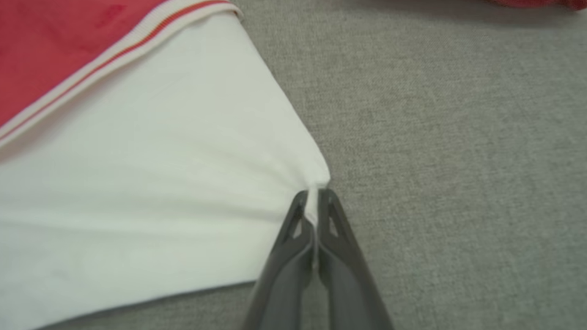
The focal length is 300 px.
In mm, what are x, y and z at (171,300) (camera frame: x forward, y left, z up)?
(94, 38, -43)

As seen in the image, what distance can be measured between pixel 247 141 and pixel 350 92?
0.160 feet

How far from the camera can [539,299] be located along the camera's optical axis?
91 mm

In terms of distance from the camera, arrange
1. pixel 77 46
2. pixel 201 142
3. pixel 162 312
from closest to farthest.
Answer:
pixel 162 312, pixel 201 142, pixel 77 46

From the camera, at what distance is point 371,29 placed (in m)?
0.15

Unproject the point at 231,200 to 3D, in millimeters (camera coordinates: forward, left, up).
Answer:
(105, 21, -13)

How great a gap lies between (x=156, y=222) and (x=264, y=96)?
0.06m

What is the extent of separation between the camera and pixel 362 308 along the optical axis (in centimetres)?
6.1

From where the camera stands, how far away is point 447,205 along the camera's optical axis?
0.341 feet

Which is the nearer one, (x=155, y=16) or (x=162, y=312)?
(x=162, y=312)

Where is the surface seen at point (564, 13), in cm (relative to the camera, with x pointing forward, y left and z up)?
(16.1, -15.3, 8.6)

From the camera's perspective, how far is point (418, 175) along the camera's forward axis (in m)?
0.11

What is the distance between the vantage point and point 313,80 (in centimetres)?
13.2

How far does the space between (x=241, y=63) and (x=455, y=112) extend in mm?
94

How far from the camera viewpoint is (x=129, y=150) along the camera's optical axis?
0.12 m

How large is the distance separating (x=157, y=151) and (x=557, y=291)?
5.79 inches

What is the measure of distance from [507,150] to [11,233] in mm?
185

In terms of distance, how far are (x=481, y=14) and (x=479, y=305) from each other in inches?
5.79

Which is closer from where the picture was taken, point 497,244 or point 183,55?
point 497,244

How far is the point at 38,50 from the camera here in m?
0.14

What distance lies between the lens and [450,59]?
13.8 centimetres

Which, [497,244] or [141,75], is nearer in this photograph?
[497,244]

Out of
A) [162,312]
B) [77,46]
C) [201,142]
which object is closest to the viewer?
[162,312]
